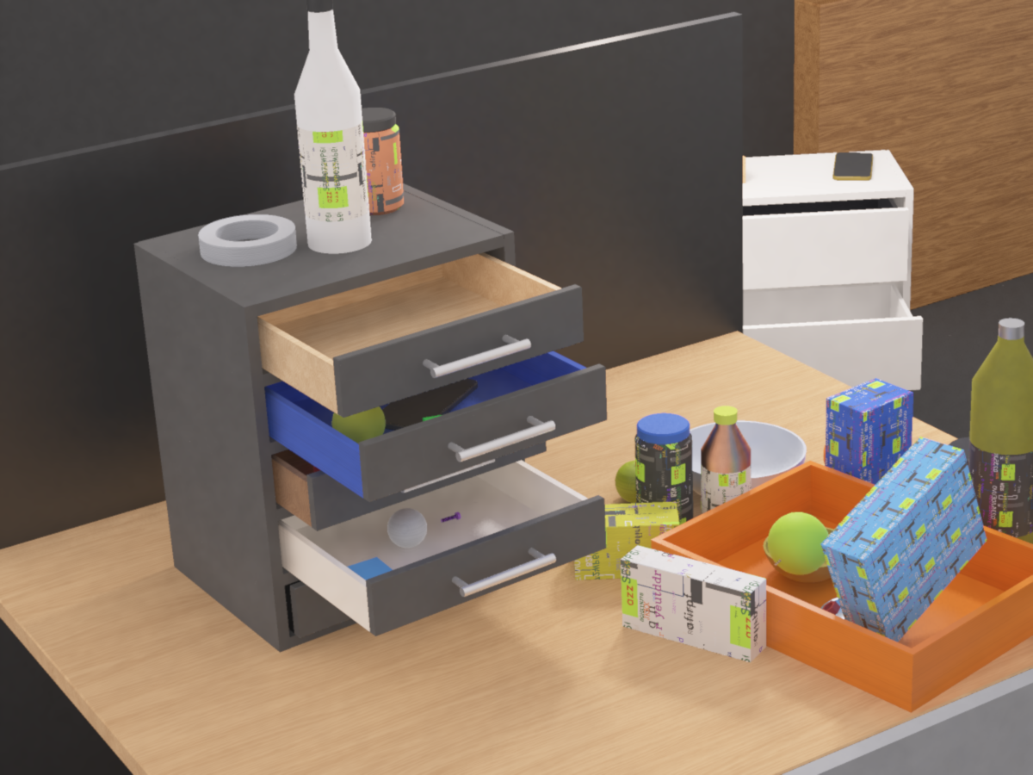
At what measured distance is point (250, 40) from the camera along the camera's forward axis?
5.471 metres

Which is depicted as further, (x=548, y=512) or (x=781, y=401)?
(x=781, y=401)

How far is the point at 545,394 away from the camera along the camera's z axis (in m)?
2.422

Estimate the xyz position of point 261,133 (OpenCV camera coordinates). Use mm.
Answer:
(-340, -338, 2865)

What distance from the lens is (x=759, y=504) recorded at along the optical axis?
2.756 metres

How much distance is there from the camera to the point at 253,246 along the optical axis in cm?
251.4

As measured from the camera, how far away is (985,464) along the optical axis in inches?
104.20

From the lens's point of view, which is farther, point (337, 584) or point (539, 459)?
point (539, 459)

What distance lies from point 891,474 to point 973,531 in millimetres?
136

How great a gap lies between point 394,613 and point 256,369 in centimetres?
31.7

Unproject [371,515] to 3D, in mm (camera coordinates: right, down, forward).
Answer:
(-180, 159, 2670)

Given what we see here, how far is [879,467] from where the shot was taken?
9.144ft

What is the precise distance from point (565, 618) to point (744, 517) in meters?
0.284

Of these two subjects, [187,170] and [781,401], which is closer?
[187,170]

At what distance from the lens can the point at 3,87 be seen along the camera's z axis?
5500 mm

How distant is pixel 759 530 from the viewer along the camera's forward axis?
109.08 inches

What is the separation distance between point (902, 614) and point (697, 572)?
0.790ft
